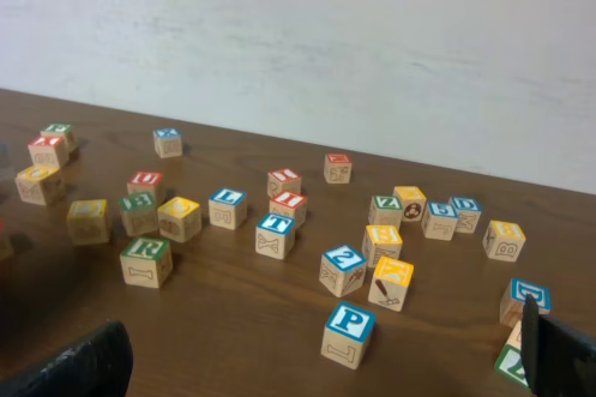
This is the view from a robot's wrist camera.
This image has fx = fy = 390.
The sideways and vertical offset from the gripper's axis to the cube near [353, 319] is 20 millimetres right and 115 millimetres down.
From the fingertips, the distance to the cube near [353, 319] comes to 192 millimetres.
